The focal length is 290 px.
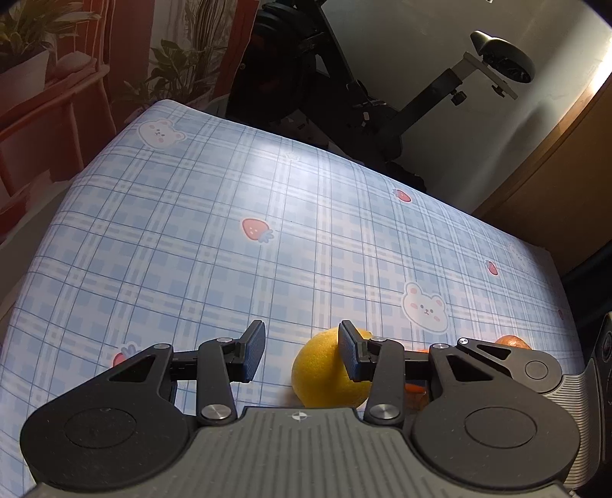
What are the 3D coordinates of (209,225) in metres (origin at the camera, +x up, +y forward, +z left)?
(0.030, 0.239, 0.079)

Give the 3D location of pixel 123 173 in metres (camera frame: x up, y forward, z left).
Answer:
(0.086, 0.235, 0.175)

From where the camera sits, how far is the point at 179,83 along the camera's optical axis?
624 mm

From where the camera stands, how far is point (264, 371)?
0.629 ft

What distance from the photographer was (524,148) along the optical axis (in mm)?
521

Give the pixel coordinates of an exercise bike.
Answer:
(344, 88)

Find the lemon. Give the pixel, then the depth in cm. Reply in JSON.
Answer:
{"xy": [321, 379], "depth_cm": 14.6}

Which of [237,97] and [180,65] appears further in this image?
[237,97]

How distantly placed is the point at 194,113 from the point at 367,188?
245mm

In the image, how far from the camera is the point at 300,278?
243mm

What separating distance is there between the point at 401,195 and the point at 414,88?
85.3cm

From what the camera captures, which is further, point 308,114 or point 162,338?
point 308,114

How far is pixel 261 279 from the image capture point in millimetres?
230

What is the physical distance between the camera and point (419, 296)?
0.915ft

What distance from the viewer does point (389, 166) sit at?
1.142m

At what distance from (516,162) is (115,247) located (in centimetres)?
82.2

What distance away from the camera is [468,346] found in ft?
0.558

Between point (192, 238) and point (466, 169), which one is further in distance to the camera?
point (466, 169)

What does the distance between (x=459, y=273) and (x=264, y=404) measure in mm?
283
